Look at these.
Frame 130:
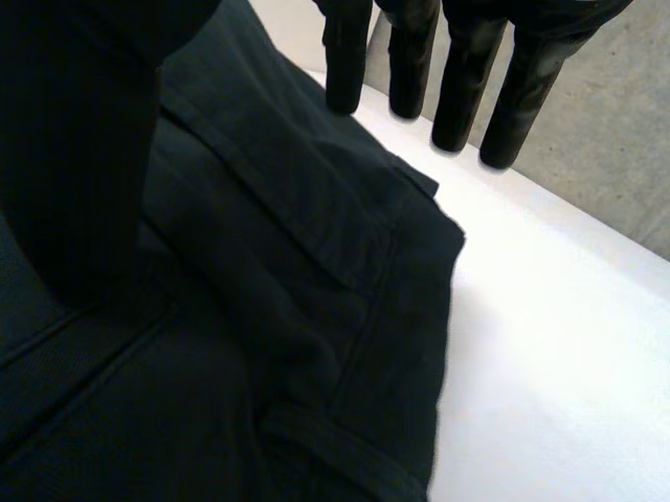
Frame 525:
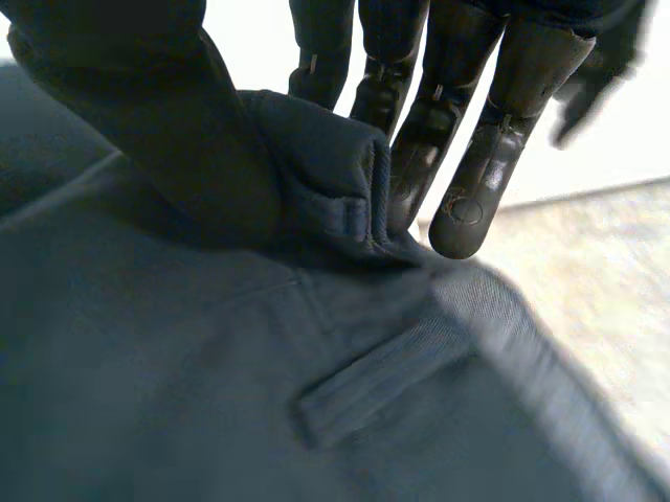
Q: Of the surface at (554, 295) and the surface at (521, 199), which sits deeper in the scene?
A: The surface at (521, 199)
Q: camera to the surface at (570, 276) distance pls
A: 27.0 inches
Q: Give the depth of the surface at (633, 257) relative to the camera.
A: 26.1 inches
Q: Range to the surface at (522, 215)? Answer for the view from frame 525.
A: 32.0 inches
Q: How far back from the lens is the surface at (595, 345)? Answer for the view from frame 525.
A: 23.6 inches
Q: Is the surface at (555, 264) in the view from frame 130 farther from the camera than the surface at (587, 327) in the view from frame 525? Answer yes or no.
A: No
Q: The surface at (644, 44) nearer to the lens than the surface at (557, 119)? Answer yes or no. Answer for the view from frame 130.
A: Yes
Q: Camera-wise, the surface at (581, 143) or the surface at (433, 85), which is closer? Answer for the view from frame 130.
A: The surface at (581, 143)
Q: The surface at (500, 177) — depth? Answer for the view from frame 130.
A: 22.0 inches
